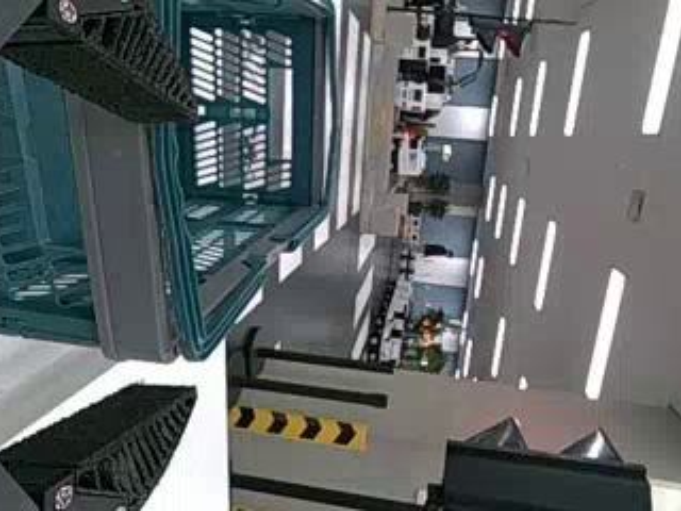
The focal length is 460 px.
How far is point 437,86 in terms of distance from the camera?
9139mm

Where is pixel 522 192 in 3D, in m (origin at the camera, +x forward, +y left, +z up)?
(8.209, -3.322, 1.147)

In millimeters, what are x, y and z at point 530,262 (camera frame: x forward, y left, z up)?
(7097, -3006, -117)

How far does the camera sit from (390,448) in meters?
2.482

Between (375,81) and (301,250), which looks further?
(375,81)

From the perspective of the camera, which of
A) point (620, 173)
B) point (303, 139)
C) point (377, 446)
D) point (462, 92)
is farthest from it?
point (462, 92)

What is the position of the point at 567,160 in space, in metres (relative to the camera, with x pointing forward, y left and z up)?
(5.742, -2.917, 1.221)

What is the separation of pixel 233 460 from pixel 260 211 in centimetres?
261.6

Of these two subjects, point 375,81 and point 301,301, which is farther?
point 375,81

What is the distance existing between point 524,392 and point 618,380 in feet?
4.083

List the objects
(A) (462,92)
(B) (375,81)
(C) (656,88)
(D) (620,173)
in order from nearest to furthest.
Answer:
1. (C) (656,88)
2. (D) (620,173)
3. (B) (375,81)
4. (A) (462,92)

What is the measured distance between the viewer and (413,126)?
946.4 centimetres

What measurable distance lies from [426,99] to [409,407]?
7388 mm

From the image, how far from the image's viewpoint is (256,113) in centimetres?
46.8

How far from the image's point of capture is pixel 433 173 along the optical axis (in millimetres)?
11704

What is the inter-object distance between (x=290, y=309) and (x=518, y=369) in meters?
4.852

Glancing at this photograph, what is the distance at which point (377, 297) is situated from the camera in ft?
33.318

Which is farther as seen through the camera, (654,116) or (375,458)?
(654,116)

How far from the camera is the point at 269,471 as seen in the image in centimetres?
266.6

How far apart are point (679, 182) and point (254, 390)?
316.1 cm

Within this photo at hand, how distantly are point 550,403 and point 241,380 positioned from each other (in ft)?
6.275

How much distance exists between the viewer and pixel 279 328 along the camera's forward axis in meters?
3.474

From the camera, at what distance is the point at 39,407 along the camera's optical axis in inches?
12.06
